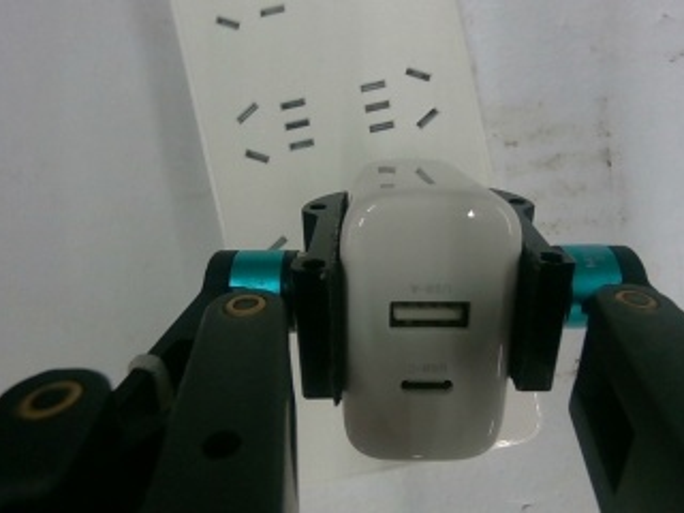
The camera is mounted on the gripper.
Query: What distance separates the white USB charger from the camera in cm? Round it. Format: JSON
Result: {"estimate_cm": 9}
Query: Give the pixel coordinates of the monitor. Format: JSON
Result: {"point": null}
